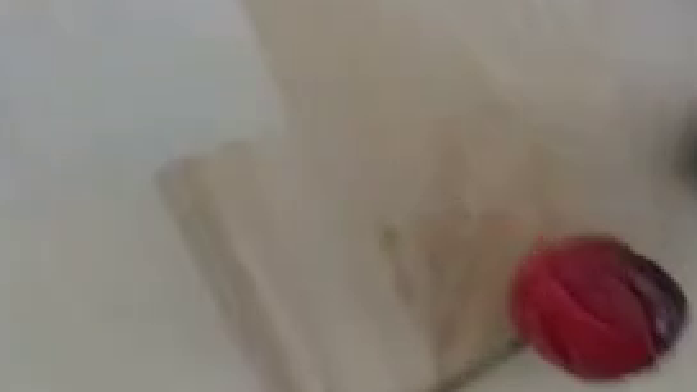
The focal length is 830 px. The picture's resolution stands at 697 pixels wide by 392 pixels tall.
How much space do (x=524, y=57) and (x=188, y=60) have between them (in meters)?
0.05

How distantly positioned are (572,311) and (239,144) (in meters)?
0.05

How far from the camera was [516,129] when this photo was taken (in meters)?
0.12

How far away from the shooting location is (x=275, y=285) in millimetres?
123

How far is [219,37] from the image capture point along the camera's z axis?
0.381ft

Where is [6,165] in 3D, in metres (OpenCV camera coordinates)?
(-0.048, -0.004, 0.118)

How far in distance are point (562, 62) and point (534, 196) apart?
19mm

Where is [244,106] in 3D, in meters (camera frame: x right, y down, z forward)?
(-0.014, -0.012, 0.118)

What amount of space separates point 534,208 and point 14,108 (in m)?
0.07

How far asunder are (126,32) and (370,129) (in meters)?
0.04

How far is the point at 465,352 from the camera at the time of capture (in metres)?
0.12

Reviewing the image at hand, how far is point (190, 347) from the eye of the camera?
124 millimetres

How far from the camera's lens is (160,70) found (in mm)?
117

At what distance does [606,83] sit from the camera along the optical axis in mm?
119

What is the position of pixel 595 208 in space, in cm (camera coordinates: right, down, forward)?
(3.6, 0.2, 12.2)

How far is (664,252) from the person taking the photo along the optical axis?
0.405 ft

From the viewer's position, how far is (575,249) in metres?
0.11

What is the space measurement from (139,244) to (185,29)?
0.03m
